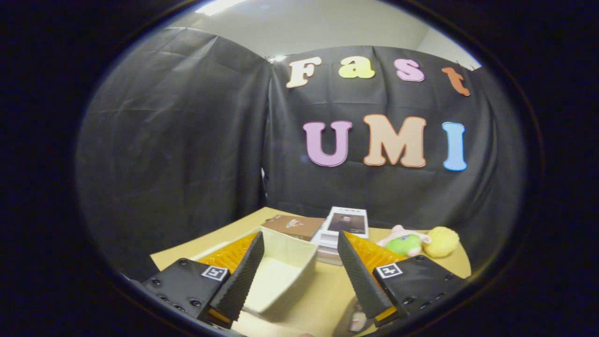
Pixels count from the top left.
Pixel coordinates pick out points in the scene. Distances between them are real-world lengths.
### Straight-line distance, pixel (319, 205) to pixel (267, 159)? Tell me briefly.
Just about 52.1 centimetres.

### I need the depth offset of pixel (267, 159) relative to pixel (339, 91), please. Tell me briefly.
24.7 centimetres farther.

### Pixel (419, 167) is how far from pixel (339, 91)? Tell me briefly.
72.0 centimetres

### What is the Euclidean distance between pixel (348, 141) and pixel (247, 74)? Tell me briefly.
Approximately 90.5 centimetres.

